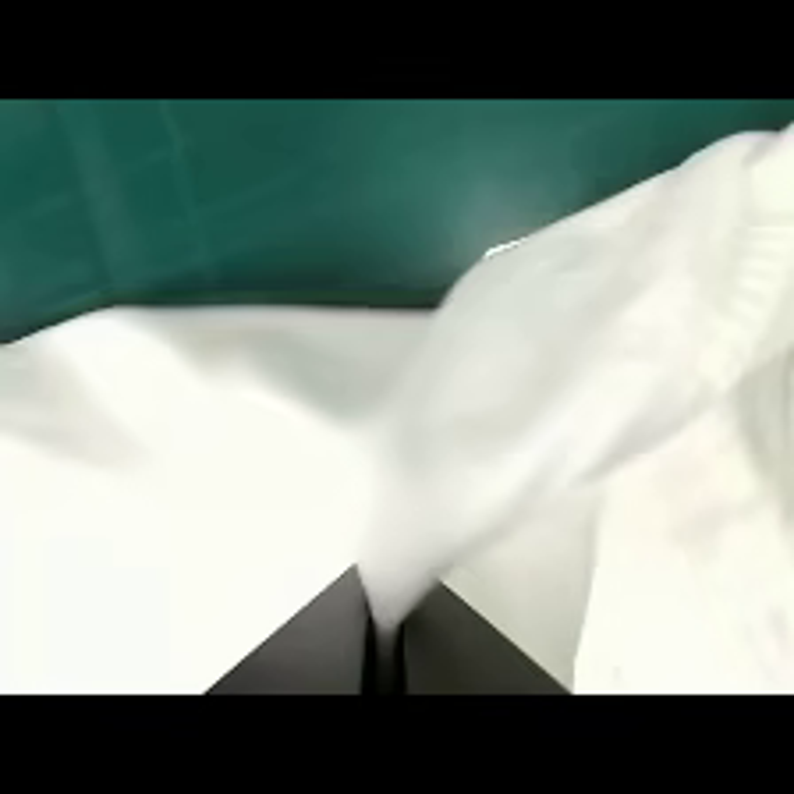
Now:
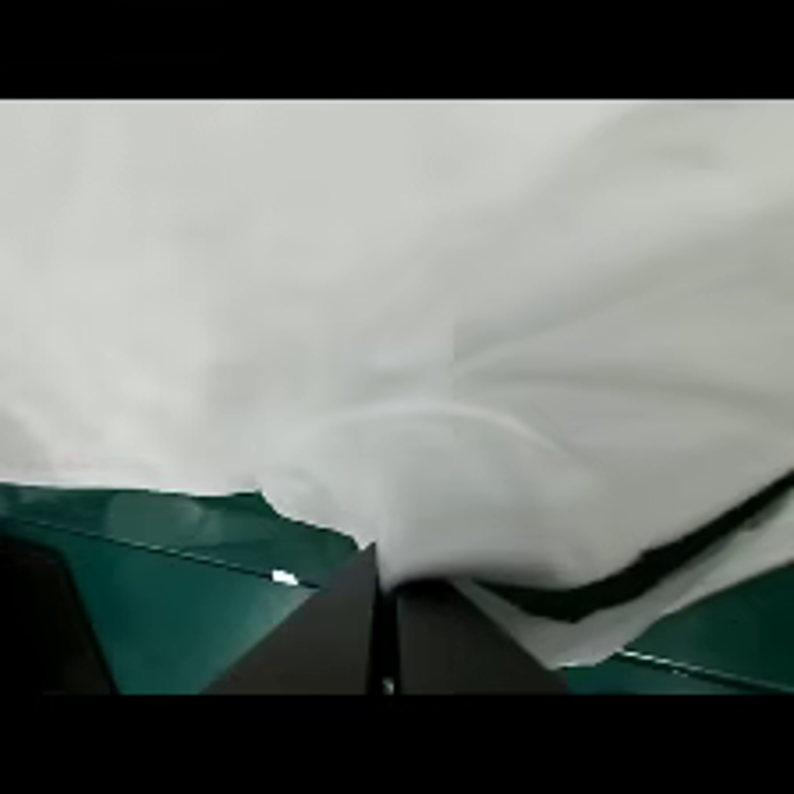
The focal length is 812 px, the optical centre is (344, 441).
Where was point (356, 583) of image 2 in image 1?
on the gripper
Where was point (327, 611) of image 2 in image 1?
on the gripper
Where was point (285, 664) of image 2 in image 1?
on the gripper
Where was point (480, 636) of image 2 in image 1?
on the gripper
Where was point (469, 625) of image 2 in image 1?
on the gripper
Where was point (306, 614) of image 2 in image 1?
on the gripper
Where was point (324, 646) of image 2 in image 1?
on the gripper
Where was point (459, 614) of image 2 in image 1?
on the gripper
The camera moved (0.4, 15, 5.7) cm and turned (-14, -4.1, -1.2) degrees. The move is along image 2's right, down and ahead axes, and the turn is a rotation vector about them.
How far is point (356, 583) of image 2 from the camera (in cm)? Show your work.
In image 1: it moves with the camera, so can't triangulate
Estimated depth ≈ 14.6 cm
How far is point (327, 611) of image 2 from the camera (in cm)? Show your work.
In image 1: it moves with the camera, so can't triangulate
Estimated depth ≈ 13.2 cm
